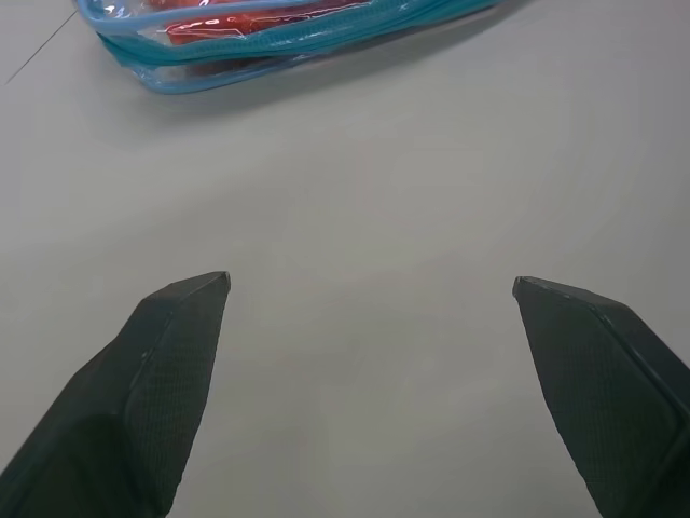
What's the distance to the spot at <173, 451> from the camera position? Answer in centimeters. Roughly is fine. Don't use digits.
seven centimetres

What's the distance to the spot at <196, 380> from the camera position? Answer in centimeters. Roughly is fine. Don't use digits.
eight centimetres

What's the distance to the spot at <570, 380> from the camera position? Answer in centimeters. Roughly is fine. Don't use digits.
eight centimetres

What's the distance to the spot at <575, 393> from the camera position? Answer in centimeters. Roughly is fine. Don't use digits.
eight centimetres

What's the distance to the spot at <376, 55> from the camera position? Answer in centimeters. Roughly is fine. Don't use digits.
twenty-two centimetres

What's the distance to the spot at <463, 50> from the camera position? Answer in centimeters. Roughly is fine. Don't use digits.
twenty-one centimetres

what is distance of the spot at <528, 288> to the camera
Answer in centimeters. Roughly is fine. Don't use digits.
ten centimetres

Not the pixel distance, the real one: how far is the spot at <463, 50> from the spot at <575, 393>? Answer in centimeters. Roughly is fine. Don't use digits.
nineteen centimetres

